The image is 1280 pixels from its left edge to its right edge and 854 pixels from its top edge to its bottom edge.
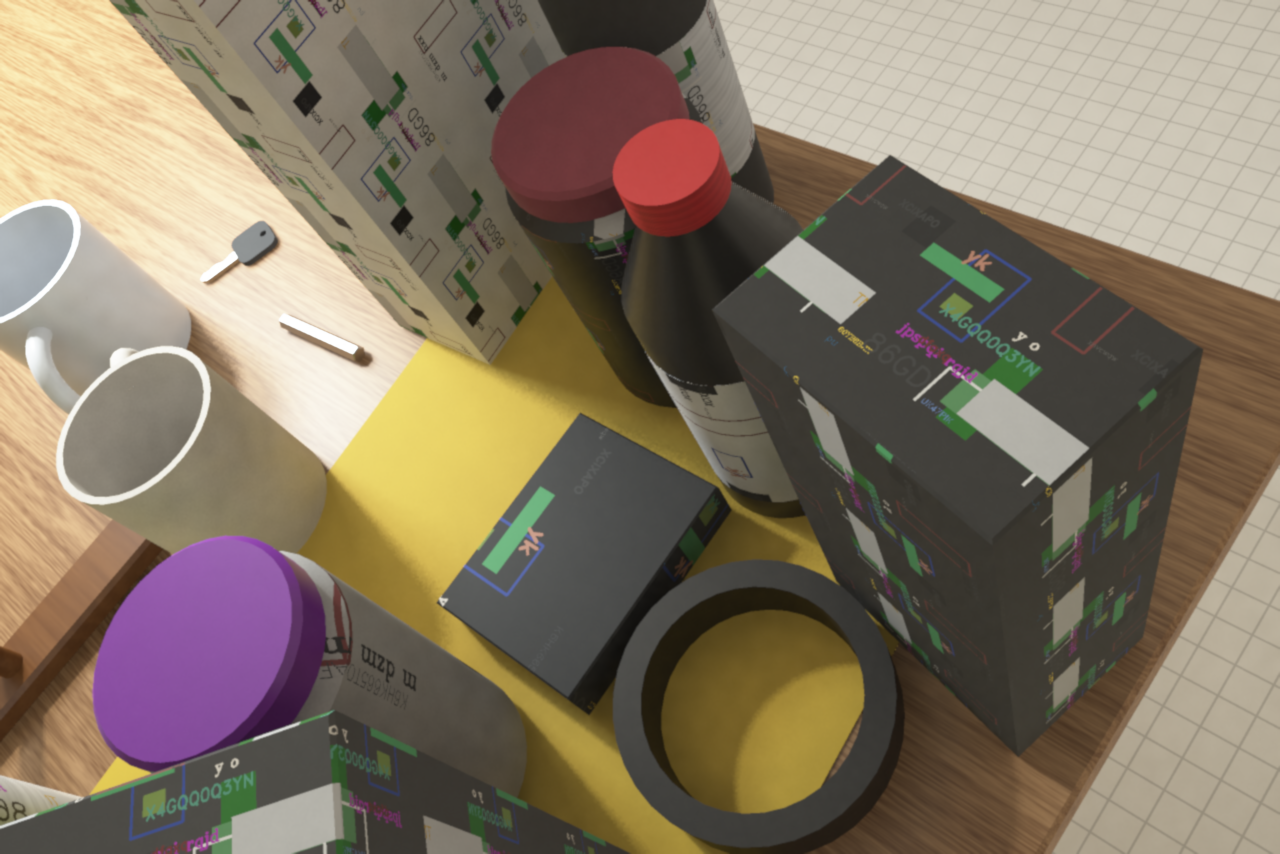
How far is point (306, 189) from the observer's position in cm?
42.5

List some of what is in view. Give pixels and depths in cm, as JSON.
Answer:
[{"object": "jar", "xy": [285, 663], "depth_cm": 27.8}]

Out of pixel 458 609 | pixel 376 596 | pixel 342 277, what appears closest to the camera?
pixel 458 609

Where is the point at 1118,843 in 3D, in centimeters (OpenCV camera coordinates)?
(49.4, 43.0, 112.5)

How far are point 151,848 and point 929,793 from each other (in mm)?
251

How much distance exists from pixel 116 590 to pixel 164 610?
228mm

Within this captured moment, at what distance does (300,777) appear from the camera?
17.8 centimetres

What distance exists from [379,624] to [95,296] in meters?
0.296

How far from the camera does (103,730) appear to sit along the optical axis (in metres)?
0.285

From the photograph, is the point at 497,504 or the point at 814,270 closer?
the point at 814,270

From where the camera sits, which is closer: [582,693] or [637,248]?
[637,248]

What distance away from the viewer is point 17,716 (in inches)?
19.06

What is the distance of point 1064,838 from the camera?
1143 mm

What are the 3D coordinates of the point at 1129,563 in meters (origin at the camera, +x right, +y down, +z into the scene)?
(0.126, 0.035, 0.281)

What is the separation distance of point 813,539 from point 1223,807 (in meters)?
0.946

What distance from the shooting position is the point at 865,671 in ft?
1.162

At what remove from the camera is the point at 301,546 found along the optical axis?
483 millimetres

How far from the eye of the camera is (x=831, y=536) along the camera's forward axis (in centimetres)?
33.8
